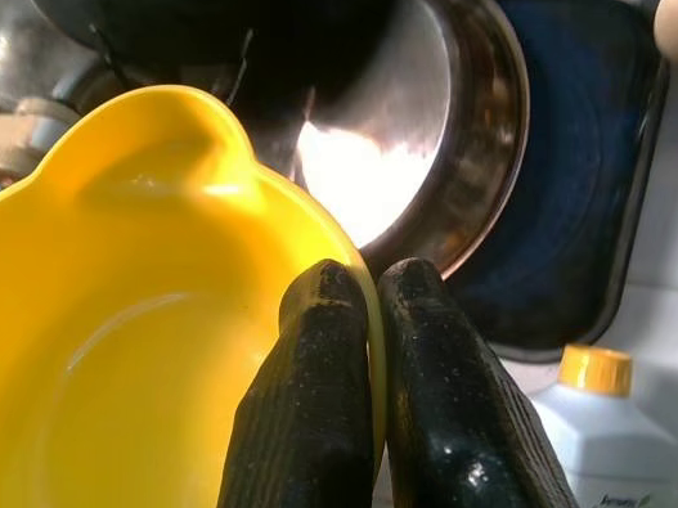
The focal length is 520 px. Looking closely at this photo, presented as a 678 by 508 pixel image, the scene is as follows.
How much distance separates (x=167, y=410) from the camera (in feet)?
0.469

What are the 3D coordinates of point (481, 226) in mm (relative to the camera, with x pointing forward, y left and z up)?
(342, -93, 18)

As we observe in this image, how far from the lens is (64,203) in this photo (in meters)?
0.136

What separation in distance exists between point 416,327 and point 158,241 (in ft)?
0.331

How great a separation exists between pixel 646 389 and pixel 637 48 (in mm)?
235

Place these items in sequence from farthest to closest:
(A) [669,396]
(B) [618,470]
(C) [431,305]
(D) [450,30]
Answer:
(A) [669,396] → (D) [450,30] → (B) [618,470] → (C) [431,305]

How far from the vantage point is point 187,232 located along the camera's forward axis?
0.488 ft

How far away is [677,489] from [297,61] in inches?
15.61

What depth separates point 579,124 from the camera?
34.2 cm

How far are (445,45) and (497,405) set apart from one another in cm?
30.9

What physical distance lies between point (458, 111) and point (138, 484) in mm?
268

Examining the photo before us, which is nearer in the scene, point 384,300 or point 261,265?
point 384,300

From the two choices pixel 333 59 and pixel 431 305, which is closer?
pixel 431 305

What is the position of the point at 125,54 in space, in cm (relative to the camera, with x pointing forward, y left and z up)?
(33.3, 14.0, 13.0)

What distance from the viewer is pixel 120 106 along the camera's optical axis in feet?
0.423

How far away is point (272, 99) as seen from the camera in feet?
1.167

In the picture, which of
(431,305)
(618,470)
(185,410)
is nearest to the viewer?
(431,305)

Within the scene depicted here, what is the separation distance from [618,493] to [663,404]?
110 millimetres

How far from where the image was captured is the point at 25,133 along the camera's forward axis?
280 mm

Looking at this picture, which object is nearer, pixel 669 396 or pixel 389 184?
pixel 389 184

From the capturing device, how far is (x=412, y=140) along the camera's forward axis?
0.328 m

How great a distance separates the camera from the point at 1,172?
0.945 feet

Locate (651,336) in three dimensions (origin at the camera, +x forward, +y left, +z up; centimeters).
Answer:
(38.2, -22.6, -6.0)
